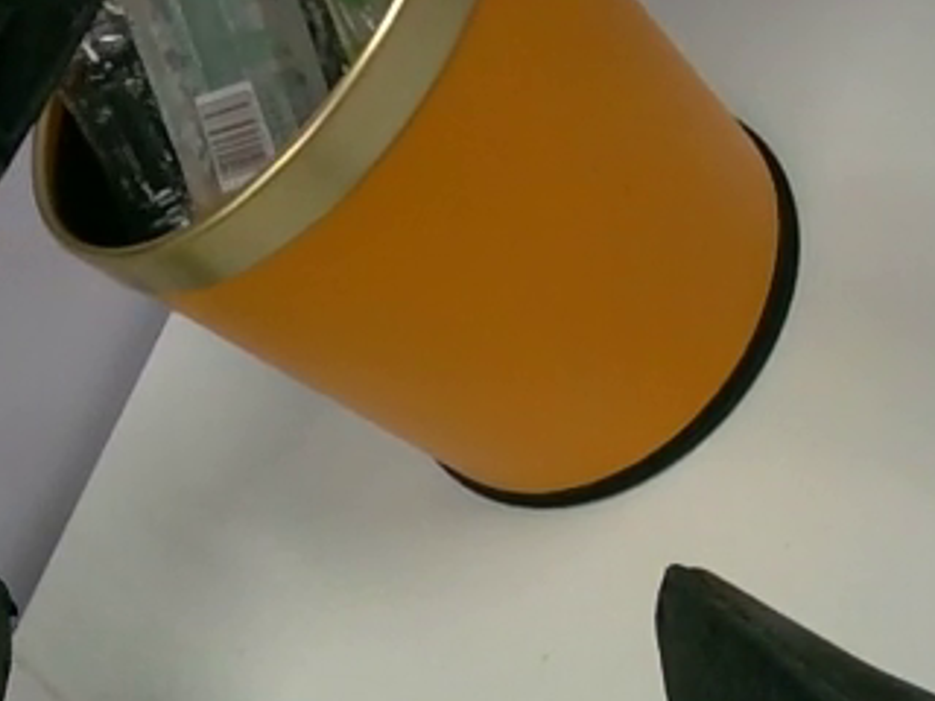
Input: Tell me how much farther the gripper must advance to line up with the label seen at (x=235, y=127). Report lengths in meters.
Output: 0.263
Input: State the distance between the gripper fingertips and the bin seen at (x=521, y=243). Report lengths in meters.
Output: 0.291
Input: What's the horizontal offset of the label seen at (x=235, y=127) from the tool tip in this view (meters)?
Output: left 0.042
